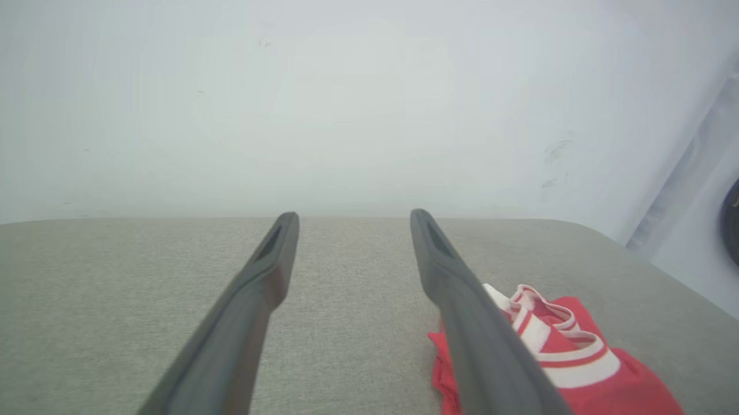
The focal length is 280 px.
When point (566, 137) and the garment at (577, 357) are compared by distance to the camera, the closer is the garment at (577, 357).
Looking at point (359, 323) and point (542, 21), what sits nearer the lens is point (359, 323).
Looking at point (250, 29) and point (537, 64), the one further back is point (537, 64).
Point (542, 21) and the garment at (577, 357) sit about 0.685 meters from each other.
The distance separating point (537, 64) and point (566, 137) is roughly 0.227 meters.
